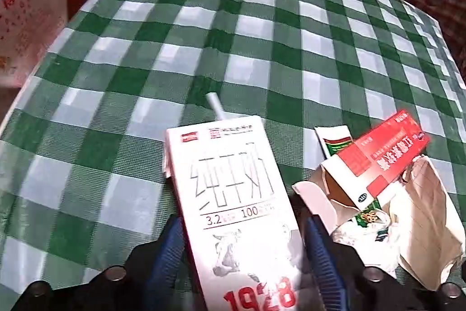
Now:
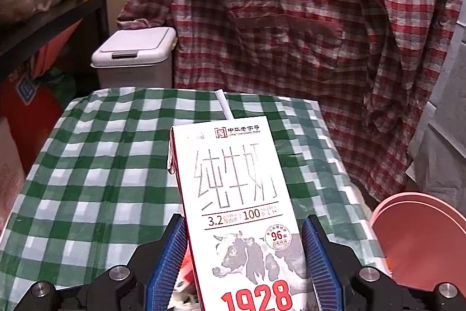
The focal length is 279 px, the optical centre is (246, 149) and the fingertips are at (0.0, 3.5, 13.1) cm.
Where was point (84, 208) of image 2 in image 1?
[173, 53]
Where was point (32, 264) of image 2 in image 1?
[69, 133]
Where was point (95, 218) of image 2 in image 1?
[192, 69]
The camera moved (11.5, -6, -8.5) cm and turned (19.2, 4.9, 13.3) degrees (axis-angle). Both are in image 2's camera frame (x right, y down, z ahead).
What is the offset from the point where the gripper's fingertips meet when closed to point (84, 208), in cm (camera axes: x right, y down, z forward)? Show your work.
Match in image 1: (173, 53)
Lens distortion: too large to triangulate
Depth by eye ≈ 29.1 cm
Right of the camera ≈ -19.6 cm
Down from the camera ≈ 7.1 cm
Offset = (right, down, depth) - fingertips = (-19.6, 7.1, 29.1) - (0.0, 3.5, 13.1) = (-19.6, 3.6, 16.0) cm
Is that point where the fingertips would close? no
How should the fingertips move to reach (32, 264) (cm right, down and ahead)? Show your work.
Match in image 1: (69, 133)
Lens distortion: too large to triangulate
Depth by eye ≈ 22.0 cm
Right of the camera ≈ -23.6 cm
Down from the camera ≈ 12.7 cm
Offset = (right, down, depth) - fingertips = (-23.6, 12.7, 22.0) - (0.0, 3.5, 13.1) = (-23.6, 9.2, 8.9) cm
Is that point where the fingertips would close? no
